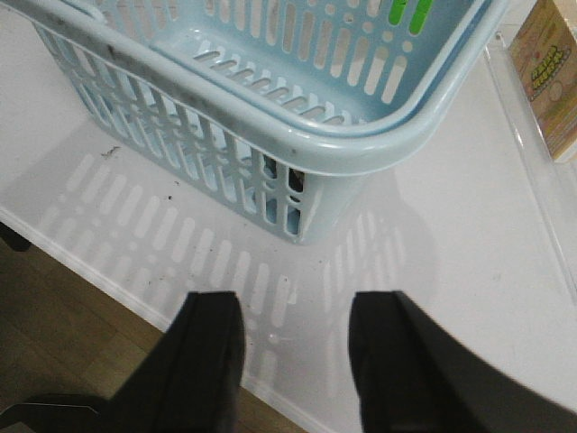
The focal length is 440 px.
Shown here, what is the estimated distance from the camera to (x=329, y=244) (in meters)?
0.38

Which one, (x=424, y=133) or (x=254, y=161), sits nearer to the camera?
(x=424, y=133)

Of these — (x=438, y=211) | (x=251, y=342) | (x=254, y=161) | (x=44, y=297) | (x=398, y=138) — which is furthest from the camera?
(x=44, y=297)

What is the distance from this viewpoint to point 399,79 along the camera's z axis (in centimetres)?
40.1

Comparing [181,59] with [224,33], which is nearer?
[181,59]

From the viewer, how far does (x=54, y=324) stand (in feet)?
3.51

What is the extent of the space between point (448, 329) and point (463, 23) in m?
0.23

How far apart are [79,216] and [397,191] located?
0.922 feet

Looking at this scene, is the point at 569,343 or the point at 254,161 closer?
the point at 254,161

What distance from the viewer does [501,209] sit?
0.41 meters

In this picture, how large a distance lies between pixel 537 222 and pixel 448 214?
0.08 meters

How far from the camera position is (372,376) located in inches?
3.33

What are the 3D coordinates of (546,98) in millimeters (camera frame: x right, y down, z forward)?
(254, -104, 436)

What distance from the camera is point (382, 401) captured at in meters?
0.08

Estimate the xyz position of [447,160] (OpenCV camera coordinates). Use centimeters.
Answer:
(15.7, -4.5, 43.4)

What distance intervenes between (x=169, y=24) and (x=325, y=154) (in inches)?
13.12

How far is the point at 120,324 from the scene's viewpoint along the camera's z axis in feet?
3.53

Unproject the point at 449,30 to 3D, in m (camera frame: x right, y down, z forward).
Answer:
(0.120, -0.129, 0.329)

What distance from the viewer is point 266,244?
1.240 ft

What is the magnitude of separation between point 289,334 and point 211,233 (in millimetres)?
107

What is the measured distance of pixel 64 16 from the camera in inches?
9.18

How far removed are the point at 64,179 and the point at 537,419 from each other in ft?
1.34

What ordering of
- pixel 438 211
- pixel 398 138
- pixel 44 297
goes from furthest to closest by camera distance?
pixel 44 297
pixel 438 211
pixel 398 138
